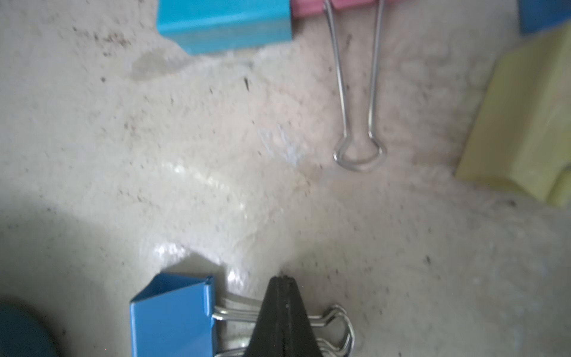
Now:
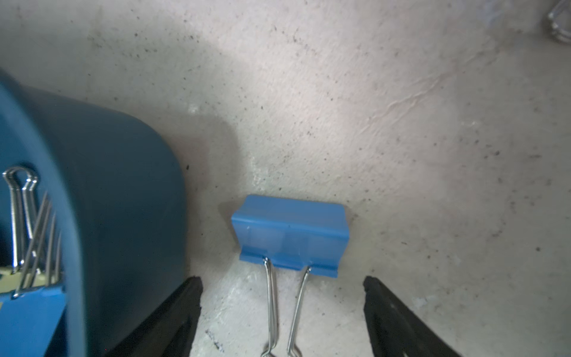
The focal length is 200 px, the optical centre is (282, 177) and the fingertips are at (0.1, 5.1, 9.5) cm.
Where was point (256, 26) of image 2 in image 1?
[104, 192]
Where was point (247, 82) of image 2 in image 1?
[105, 242]
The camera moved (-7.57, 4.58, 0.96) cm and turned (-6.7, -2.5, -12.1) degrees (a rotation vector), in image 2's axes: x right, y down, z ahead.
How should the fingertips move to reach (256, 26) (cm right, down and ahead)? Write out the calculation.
Match in image 1: (104, 192)
Lens distortion: small
With the camera's turn undone = (104, 192) rotated by (6.7, 2.5, 12.1) degrees = (121, 133)
Parallax in x = 121 - 256 = -135 px
Pixels from centre = 121 - 282 = -161 px
Depth = (focal length * move right - pixels from centre * move ahead) / parallax = (200 * (-7.57) - (-161) * 0.96) / (-135) = (-1514 - (-154.56)) / (-135) = -1359.44 / (-135) = 10.1 cm
Right of the camera ~ -1.3 cm
Down from the camera ~ -7.1 cm
From the fingertips = (right, down, depth) - fingertips = (-1.3, -7.1, 10.1) - (0.1, 5.1, 9.5) = (-1.4, -12.2, 0.6) cm
Is that point where the fingertips would close? no
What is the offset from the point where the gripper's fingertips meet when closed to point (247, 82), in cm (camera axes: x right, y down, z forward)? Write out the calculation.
Match in image 1: (105, 242)
Lens distortion: small
With the camera's turn undone = (105, 242) rotated by (6.7, 2.5, 12.1) degrees = (116, 180)
Parallax in x = 116 - 247 = -131 px
Pixels from centre = 116 - 282 = -166 px
Depth = (focal length * move right - pixels from centre * move ahead) / parallax = (200 * (-7.57) - (-166) * 0.96) / (-131) = (-1514 - (-159.36)) / (-131) = -1354.64 / (-131) = 10.3 cm
Right of the camera ~ -1.8 cm
Down from the camera ~ -4.5 cm
From the fingertips = (right, down, depth) - fingertips = (-1.8, -4.5, 10.3) - (0.1, 5.1, 9.5) = (-1.9, -9.6, 0.8) cm
Is that point where the fingertips would close? no
